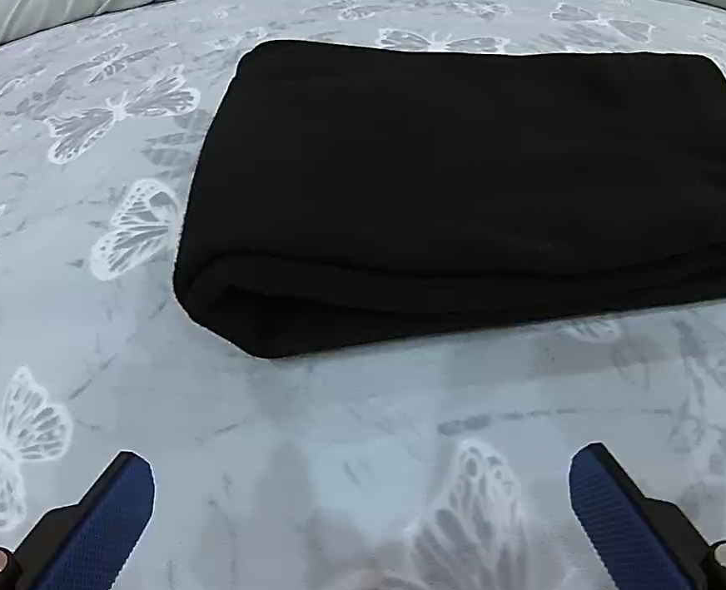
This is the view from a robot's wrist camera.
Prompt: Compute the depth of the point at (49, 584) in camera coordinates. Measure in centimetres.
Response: Roughly 6.2 centimetres

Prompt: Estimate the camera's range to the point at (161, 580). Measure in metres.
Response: Roughly 0.143 metres

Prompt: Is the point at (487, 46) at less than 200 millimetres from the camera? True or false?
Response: False

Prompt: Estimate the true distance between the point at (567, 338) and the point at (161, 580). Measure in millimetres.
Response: Roughly 181 millimetres

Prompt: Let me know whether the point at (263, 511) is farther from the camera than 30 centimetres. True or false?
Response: False

